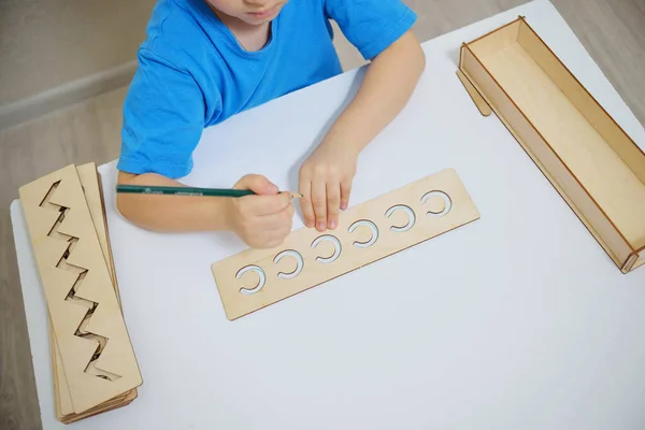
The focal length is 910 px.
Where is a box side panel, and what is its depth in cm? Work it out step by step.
Location: (547, 161)
Endpoints: (463, 52), (625, 260)
Size in pixels = sqrt((625 - 463)^2 + (260 - 52)^2) = 264 px
Actual size ≈ 25.8 cm
Depth = focal length * actual size / size in pixels = 910 * 25.8 / 264 = 88.9 cm
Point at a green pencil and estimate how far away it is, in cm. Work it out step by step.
Location: (189, 190)
Endpoints: (116, 188), (301, 195)
Size in pixels = sqrt((301 - 116)^2 + (195 - 188)^2) = 185 px
Actual size ≈ 17.0 cm
Depth = focal length * actual size / size in pixels = 910 * 17.0 / 185 = 83.6 cm
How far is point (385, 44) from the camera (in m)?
0.99
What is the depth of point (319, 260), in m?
0.89
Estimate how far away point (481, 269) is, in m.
0.87
